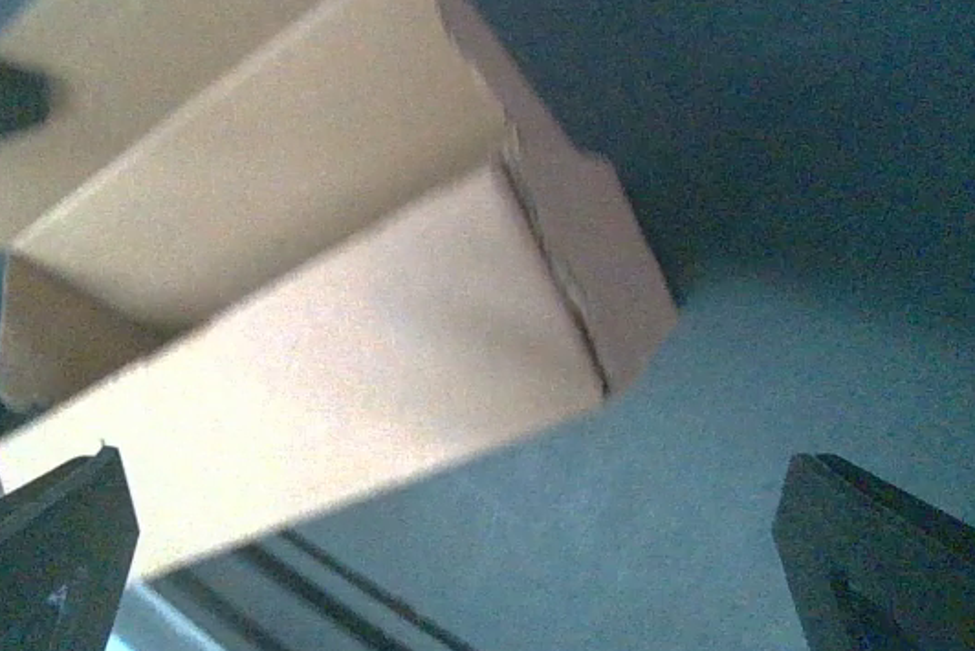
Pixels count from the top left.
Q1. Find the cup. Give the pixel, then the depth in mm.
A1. This photo doesn't show any cup.

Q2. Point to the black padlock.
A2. No black padlock in view, so I can't say.

